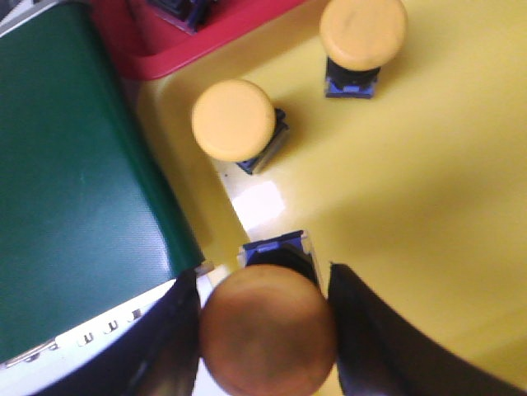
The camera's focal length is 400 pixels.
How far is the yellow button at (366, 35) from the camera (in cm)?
17.4
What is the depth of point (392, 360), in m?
0.070
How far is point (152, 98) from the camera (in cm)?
23.6
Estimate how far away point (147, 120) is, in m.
0.233
